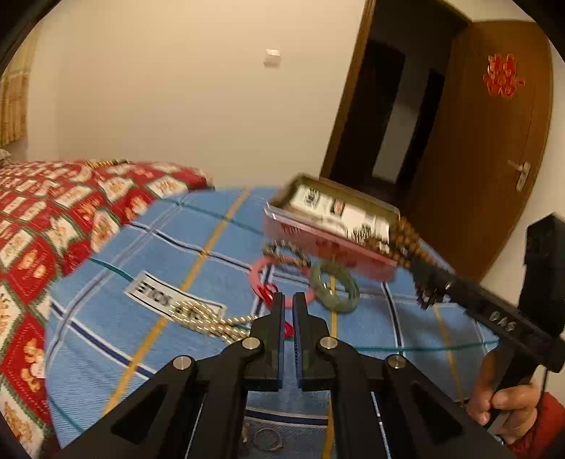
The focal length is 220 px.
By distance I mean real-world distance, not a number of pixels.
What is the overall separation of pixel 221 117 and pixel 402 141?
2667mm

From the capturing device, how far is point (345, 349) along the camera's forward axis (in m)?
0.072

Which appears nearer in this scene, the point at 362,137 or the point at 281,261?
the point at 281,261

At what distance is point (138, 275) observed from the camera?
191 mm

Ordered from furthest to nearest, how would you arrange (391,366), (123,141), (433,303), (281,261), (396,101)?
(396,101) → (123,141) → (281,261) → (433,303) → (391,366)

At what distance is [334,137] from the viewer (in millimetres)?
1269

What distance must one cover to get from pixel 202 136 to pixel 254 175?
43.8 centimetres

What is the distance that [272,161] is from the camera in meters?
1.363

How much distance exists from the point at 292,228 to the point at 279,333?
0.214 metres

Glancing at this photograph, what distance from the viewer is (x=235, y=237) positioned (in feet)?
0.963

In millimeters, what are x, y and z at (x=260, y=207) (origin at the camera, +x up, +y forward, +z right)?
(37, 367, -36)

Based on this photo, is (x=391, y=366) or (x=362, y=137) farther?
(x=362, y=137)

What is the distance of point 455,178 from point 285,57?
1.277 meters

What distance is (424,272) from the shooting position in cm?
15.7

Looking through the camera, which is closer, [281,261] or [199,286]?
[199,286]

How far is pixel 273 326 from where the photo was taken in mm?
84

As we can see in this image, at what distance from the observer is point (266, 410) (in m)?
0.125

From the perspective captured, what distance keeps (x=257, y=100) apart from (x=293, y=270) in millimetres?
1213

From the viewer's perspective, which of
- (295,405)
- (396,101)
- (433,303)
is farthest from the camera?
(396,101)

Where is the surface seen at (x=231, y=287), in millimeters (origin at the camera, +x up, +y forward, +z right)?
(-61, 224, -54)

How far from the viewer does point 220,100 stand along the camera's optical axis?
3.744ft

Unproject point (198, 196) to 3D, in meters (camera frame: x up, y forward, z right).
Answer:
(0.055, 0.340, -0.136)

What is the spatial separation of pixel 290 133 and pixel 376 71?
2.141 meters
